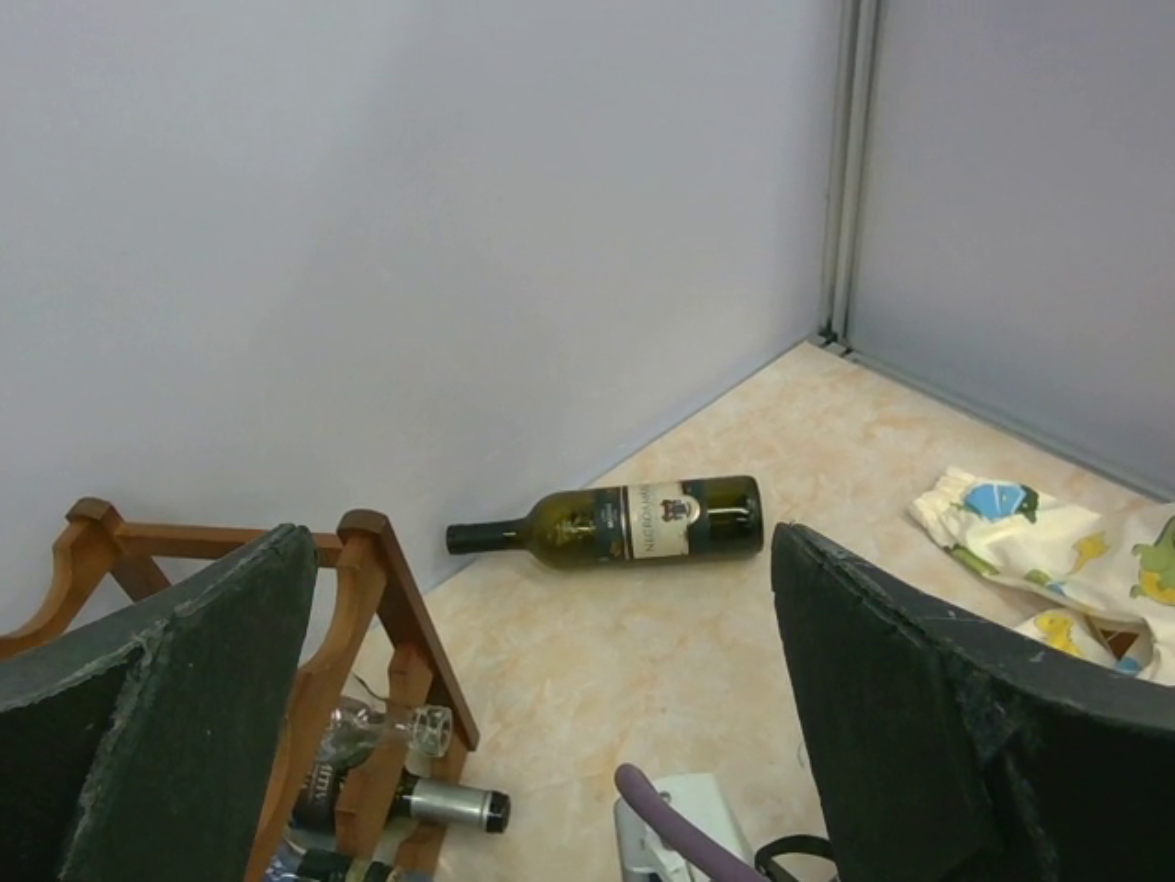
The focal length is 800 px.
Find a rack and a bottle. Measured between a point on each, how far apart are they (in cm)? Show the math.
Rack: at (107, 546), depth ≈ 53.4 cm
Bottle: at (680, 519), depth ≈ 70.6 cm
Offset in the image plane ≈ 41.8 cm
Depth offset = 70.6 − 53.4 = 17.2 cm
Distance = √(offset in the image plane² + depth offset²) = √(41.8² + 17.2²) = 45.2 cm
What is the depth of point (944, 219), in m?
0.828
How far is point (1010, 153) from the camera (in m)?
0.740
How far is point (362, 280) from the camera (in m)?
0.605
